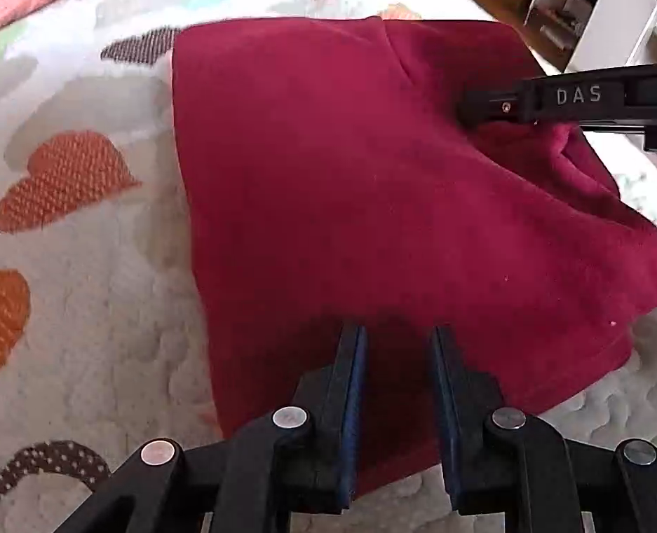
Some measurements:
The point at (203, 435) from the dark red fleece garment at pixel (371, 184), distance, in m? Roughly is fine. Roughly 0.11 metres.
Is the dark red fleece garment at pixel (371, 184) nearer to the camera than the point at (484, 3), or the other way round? The nearer one is the dark red fleece garment at pixel (371, 184).
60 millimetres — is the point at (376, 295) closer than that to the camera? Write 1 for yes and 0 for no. 0
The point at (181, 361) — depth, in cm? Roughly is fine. Depth: 16 centimetres.
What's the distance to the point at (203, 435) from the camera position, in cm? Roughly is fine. 15 centimetres from the camera.
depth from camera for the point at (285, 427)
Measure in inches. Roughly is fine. 3 inches or so.
